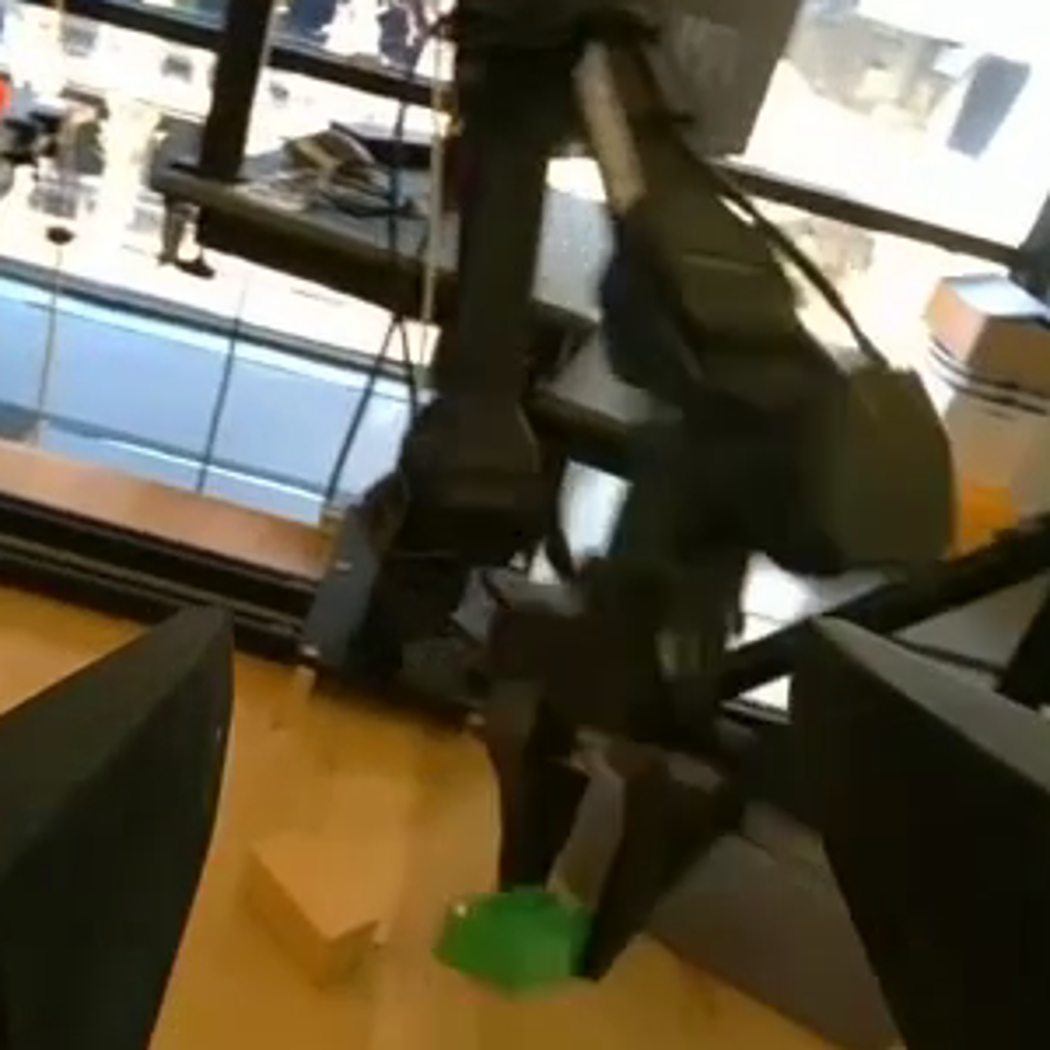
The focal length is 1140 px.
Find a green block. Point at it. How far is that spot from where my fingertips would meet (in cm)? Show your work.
Where the fingertips would meet: pixel (518, 668), depth ~ 11.0 cm
Green block: pixel (516, 932), depth ~ 42.6 cm
Ahead = object depth - fingertip depth = 42.6 - 11.0 = 31.6 cm
Right of the fingertips ~ 2.9 cm
Down from the fingertips ~ 15.6 cm
Total distance = sqrt(ahead**2 + right**2 + down**2) = sqrt(31.6**2 + 2.9**2 + 15.6**2) = 35.4 cm
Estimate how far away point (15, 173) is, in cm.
234.3
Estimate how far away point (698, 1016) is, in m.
0.540
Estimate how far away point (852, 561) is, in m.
0.377
